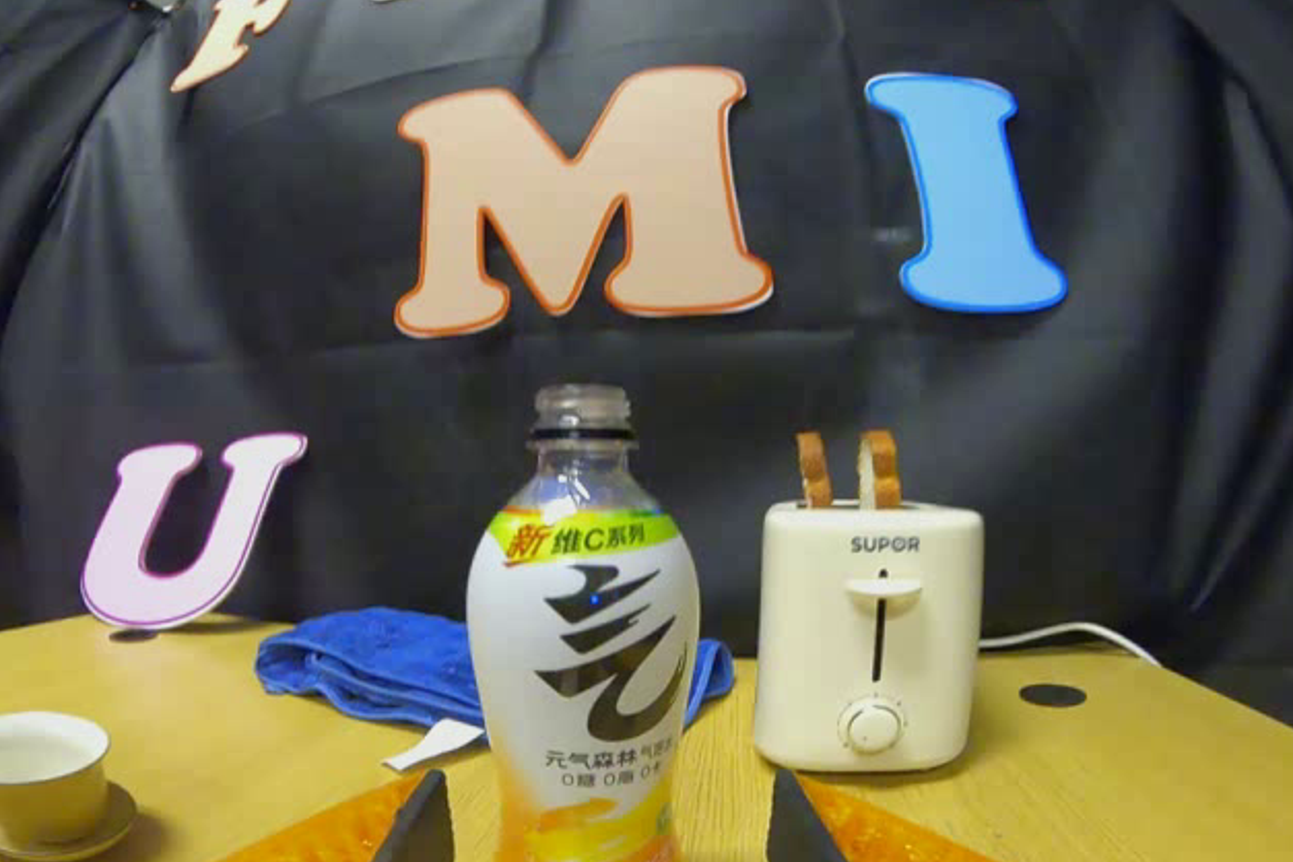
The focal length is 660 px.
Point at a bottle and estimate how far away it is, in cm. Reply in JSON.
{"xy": [582, 574], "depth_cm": 16.4}
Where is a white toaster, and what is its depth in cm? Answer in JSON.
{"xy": [865, 568], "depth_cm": 35.2}
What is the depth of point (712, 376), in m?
0.631
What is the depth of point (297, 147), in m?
0.694
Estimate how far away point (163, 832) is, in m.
0.244
